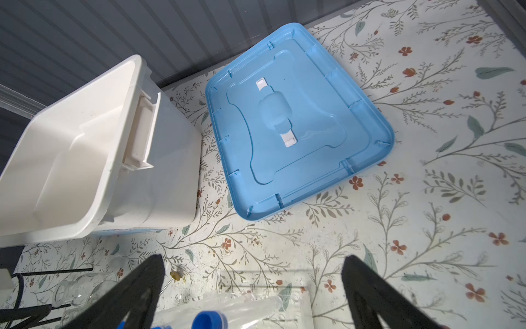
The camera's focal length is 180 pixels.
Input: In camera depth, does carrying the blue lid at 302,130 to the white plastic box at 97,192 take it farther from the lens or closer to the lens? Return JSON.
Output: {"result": "closer"}
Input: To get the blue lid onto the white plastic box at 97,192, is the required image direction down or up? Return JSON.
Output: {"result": "down"}
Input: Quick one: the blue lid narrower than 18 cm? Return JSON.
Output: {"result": false}
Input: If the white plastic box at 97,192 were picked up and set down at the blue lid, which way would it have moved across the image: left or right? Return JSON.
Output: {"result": "right"}
